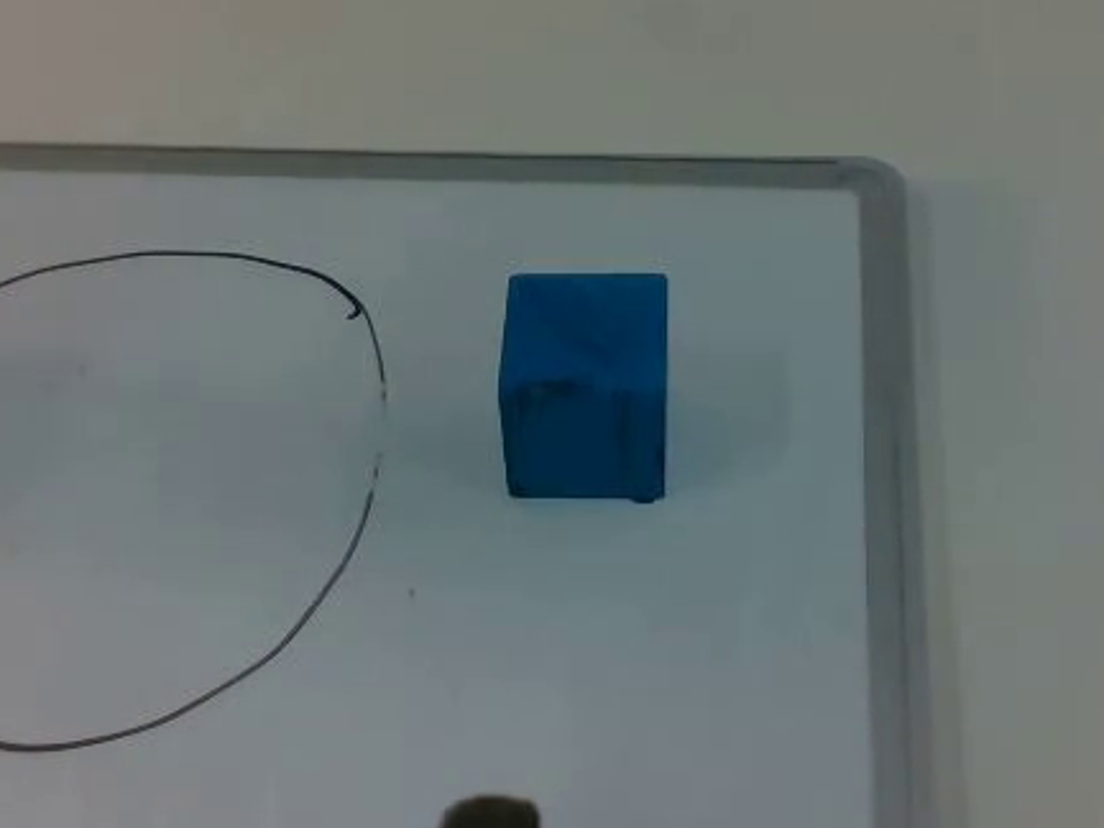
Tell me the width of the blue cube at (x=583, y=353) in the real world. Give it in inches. roughly 1.9 inches
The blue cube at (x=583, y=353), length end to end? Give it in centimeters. Approximately 6.8 centimeters.
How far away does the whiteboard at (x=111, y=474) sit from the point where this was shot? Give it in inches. The camera is 19.7 inches from the whiteboard at (x=111, y=474).
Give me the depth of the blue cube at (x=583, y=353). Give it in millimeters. The camera is 454 millimeters from the blue cube at (x=583, y=353).
